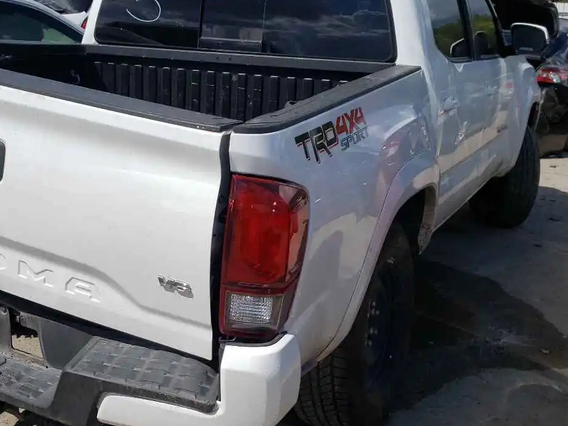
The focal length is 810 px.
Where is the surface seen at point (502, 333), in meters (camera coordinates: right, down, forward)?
(1.25, 0.70, 4.73)

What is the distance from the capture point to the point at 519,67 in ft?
19.3

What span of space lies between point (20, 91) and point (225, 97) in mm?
1767

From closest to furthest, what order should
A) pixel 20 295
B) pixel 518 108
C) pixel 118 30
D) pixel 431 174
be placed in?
1. pixel 20 295
2. pixel 431 174
3. pixel 118 30
4. pixel 518 108

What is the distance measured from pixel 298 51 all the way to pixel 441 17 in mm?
776

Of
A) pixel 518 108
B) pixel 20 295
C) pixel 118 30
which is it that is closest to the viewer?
pixel 20 295

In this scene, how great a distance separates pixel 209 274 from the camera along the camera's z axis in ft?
7.52

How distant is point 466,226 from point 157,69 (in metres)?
3.51

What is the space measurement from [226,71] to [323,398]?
1.79 metres

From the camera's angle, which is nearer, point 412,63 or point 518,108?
point 412,63

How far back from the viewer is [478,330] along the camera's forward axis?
4756mm

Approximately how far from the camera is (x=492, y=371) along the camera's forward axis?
13.9 ft

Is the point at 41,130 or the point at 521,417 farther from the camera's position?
the point at 521,417

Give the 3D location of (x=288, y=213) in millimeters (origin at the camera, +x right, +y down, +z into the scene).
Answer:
(11, 3, 2317)

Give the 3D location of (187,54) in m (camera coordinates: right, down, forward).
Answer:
(-0.50, -0.82, 4.19)

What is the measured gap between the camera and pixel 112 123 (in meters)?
2.31

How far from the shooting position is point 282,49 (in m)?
4.15

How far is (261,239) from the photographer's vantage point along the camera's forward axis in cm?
229

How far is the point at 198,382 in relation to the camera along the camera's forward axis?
2403 millimetres

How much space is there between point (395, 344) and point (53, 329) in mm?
1653

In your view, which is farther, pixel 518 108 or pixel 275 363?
pixel 518 108

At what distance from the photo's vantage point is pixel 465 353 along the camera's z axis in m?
4.43

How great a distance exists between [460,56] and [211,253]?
265cm
